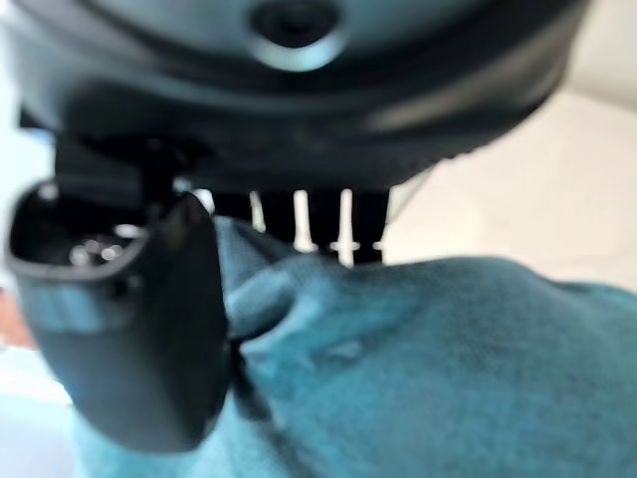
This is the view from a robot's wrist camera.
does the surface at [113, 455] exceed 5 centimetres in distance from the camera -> Yes
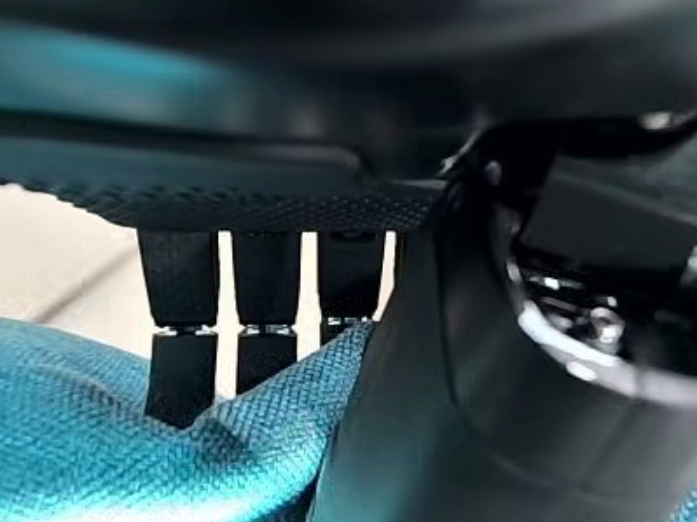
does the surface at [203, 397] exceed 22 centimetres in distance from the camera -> No
